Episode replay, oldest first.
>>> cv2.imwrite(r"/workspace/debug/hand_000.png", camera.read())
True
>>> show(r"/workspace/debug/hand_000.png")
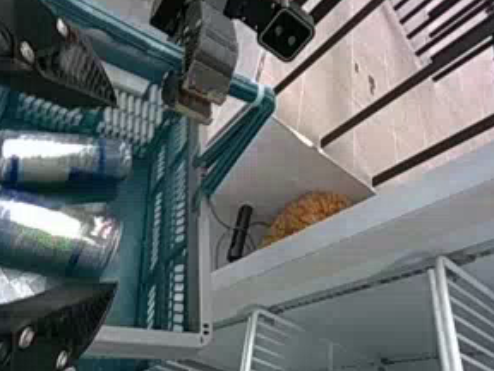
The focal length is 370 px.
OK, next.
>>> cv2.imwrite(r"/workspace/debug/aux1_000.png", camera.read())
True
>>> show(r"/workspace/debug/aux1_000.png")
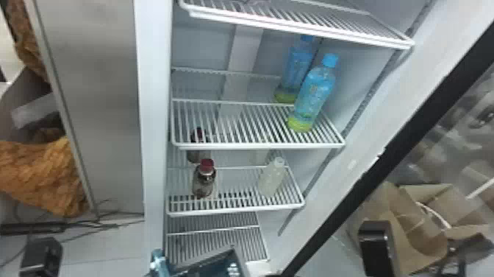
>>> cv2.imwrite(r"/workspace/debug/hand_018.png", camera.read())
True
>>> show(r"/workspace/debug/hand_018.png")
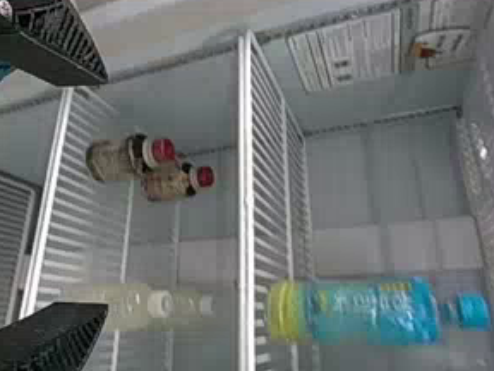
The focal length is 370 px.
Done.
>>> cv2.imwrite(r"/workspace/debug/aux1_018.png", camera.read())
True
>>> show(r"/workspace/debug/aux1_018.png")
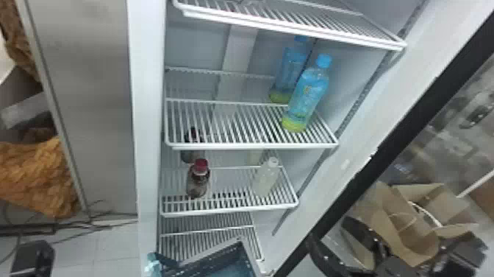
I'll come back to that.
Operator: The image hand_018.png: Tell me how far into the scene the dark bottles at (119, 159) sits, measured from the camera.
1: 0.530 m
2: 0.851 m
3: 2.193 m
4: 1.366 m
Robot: 1
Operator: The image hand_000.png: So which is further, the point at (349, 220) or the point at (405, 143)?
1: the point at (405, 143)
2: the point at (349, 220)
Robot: 1
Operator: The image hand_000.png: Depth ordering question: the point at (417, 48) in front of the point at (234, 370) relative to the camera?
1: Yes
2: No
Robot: 2
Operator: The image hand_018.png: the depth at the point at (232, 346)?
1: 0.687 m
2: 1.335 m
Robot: 1
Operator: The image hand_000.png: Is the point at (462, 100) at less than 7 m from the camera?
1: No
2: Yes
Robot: 2
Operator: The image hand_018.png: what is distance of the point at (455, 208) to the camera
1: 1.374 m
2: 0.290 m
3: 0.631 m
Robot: 3
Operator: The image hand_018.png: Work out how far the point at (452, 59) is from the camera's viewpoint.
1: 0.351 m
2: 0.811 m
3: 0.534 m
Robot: 3
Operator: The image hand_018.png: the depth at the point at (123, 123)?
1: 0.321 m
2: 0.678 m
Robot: 2
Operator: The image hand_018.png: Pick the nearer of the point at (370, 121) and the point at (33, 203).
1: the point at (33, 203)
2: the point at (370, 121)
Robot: 2
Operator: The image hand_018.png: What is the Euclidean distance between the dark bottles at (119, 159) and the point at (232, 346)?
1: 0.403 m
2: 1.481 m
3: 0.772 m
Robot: 1
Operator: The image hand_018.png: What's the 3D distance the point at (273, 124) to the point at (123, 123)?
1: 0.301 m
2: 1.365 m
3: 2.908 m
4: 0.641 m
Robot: 1
